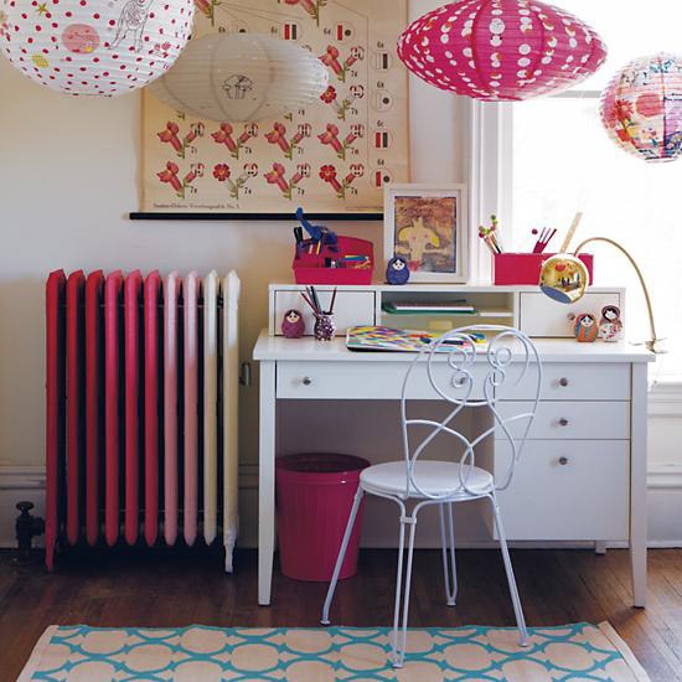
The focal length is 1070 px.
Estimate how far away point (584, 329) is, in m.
3.13
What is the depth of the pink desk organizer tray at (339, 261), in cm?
316.6
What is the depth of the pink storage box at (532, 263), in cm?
318.9
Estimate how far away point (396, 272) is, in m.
3.18
